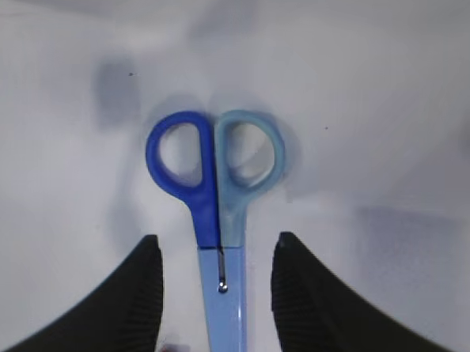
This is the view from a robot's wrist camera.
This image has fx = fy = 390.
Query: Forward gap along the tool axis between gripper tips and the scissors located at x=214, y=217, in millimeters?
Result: roughly 30 millimeters
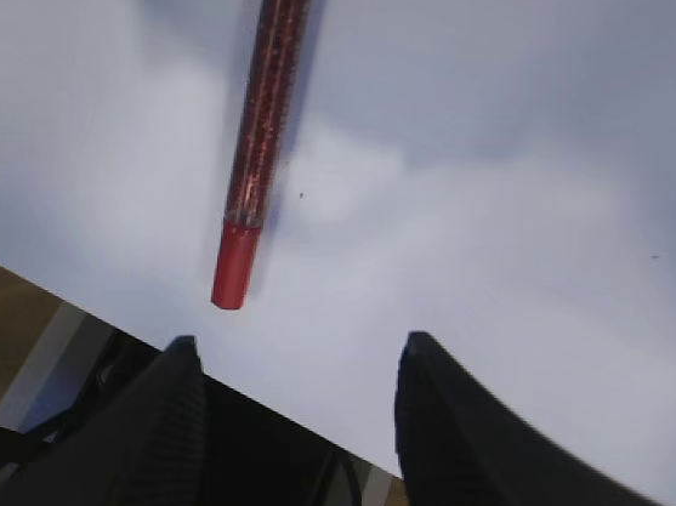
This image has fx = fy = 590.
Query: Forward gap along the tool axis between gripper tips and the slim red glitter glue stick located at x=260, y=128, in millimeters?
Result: roughly 84 millimeters
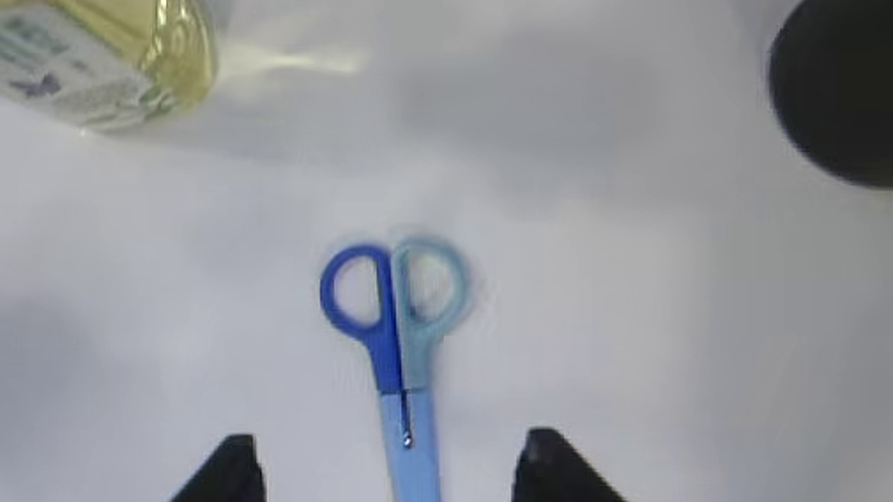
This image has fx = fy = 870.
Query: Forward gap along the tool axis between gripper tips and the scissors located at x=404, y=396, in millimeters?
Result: roughly 163 millimeters
